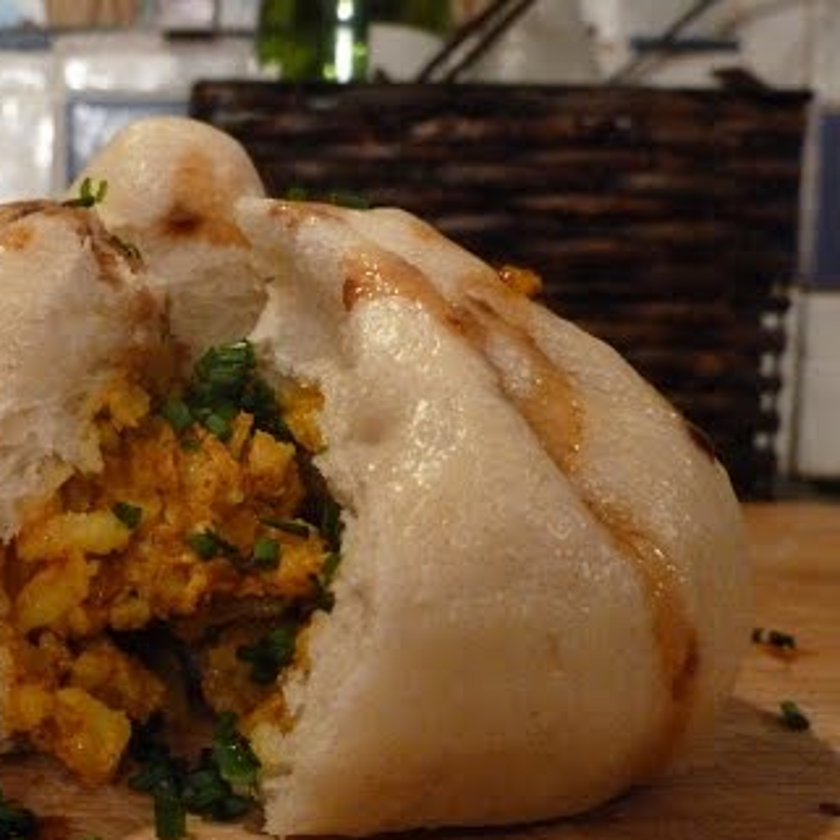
Seen from the camera, the wicker basket lies at a depth of 75.7 centimeters.
